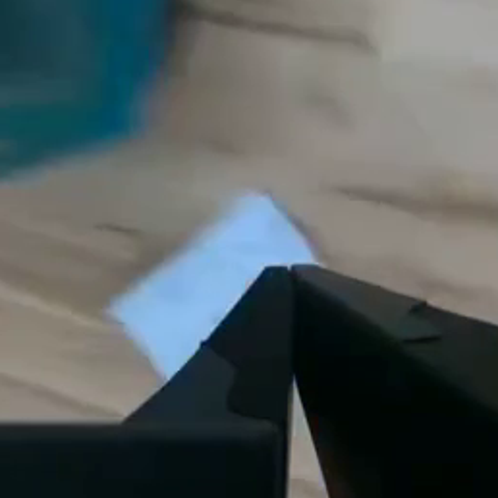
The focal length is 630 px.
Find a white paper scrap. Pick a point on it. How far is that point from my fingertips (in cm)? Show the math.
Where the fingertips would meet: at (289, 288), depth ≈ 10.9 cm
White paper scrap: at (172, 309), depth ≈ 34.6 cm
Forward = object depth − fingertip depth = 34.6 − 10.9 = 23.7 cm
Right of the fingertips ≈ -4.1 cm
Down from the fingertips ≈ 5.2 cm
Straight-line distance = √(forward² + right² + down²) = √(23.7² + (-4.1)² + 5.2²) = 24.6 cm
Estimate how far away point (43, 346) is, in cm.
36.8
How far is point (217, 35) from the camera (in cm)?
33.4
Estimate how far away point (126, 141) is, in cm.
35.0
